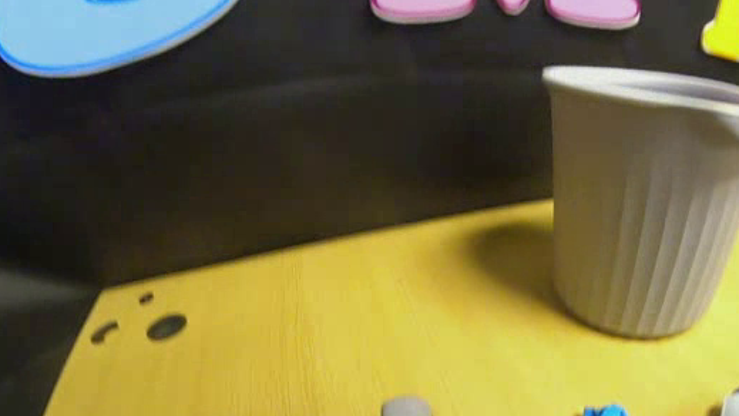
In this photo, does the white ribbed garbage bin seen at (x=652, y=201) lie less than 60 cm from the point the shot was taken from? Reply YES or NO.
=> YES
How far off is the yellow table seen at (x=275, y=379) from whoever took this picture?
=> approximately 34.7 cm
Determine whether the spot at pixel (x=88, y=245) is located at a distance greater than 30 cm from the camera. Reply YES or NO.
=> YES
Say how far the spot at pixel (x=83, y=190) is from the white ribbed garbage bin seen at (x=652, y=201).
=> approximately 51.0 cm
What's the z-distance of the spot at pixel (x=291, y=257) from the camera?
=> approximately 54.5 cm
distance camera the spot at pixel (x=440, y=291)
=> approximately 43.5 cm
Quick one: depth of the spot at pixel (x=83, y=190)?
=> approximately 40.8 cm
